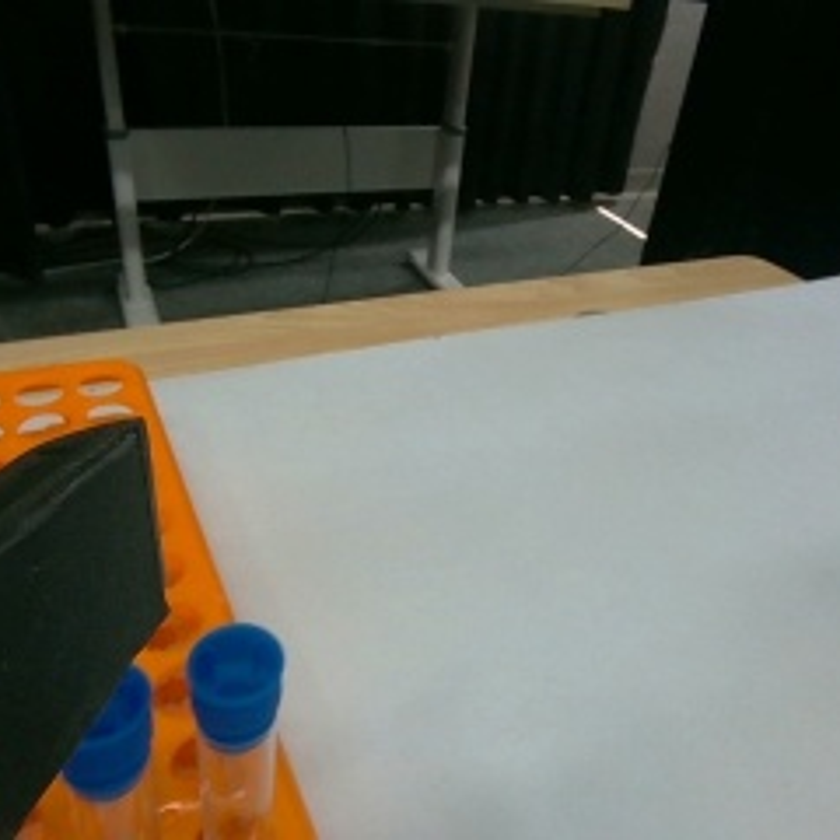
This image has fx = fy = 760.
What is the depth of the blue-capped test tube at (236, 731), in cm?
13.0
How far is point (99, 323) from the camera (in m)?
1.653
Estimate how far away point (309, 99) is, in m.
1.932
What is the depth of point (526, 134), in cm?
241.4
